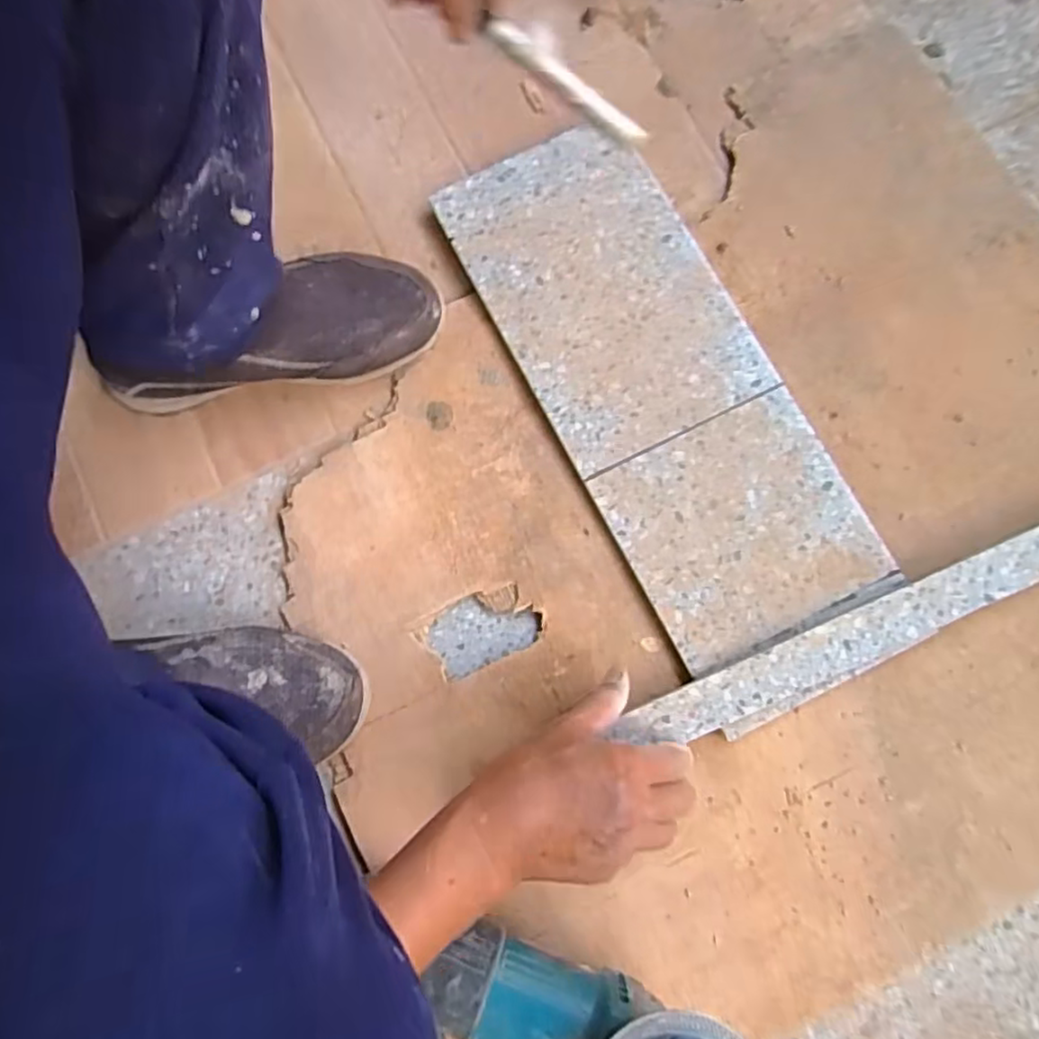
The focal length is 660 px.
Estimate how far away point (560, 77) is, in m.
0.412
